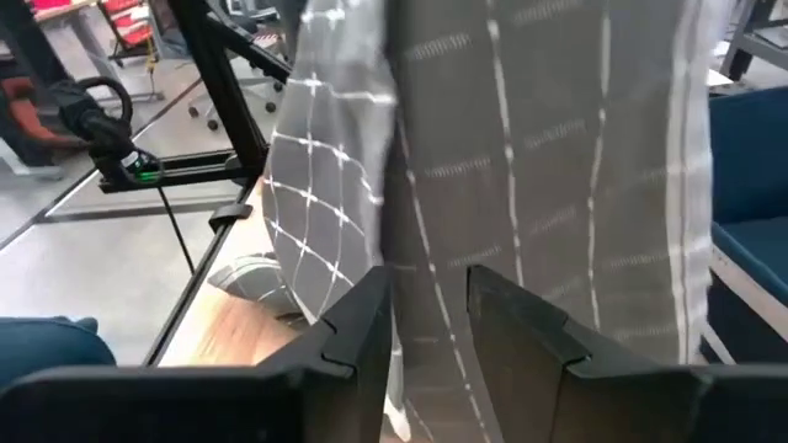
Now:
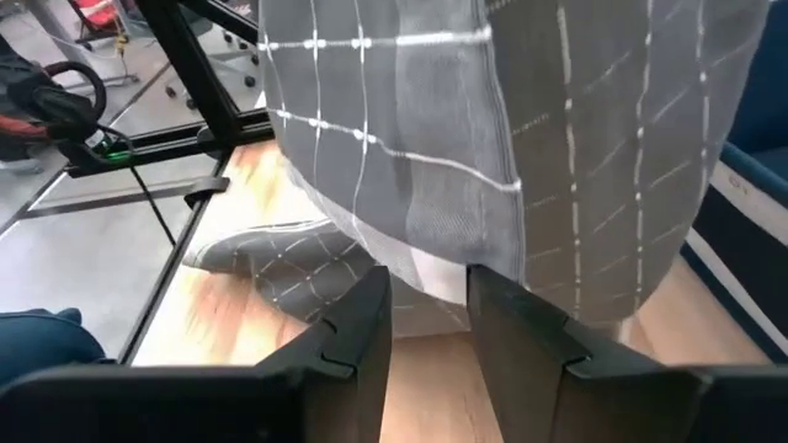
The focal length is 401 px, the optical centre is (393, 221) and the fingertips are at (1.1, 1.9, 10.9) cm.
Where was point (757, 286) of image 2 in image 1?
[733, 342]
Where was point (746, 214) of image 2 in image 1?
[731, 288]
